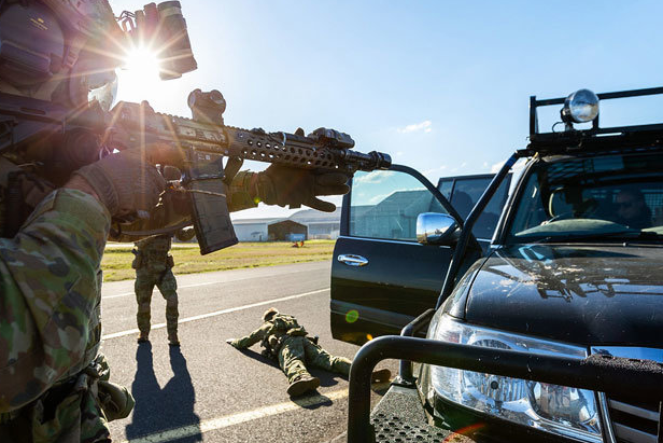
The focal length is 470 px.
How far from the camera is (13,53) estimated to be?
57.9 inches

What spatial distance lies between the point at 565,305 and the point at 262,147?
70.7 inches

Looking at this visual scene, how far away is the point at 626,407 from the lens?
5.00 ft

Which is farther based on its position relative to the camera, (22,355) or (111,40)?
(111,40)

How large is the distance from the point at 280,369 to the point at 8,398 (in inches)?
165

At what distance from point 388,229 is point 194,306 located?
18.5 feet

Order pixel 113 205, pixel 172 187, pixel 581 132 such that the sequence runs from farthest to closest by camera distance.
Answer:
pixel 581 132
pixel 172 187
pixel 113 205

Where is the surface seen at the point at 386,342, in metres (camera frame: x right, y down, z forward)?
(0.15, 0.35, 1.40)

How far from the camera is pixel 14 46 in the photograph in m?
1.48

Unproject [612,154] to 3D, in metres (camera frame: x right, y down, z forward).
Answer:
(1.60, -0.38, 2.94)

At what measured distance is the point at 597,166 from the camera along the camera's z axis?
294cm

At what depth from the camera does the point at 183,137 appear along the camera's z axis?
7.44 feet

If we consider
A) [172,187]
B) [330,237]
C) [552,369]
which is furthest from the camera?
[330,237]

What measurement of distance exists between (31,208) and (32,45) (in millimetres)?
568

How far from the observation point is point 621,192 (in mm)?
2835

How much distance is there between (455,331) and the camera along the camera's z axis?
70.5 inches

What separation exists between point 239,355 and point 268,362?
458 mm

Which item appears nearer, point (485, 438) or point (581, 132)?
point (485, 438)

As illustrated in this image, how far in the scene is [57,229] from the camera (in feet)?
3.63

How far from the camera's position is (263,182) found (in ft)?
9.74

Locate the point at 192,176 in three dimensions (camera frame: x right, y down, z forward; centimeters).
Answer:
(-65, -21, 214)

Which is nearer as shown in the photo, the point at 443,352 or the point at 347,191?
the point at 443,352

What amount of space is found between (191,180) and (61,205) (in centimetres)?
96
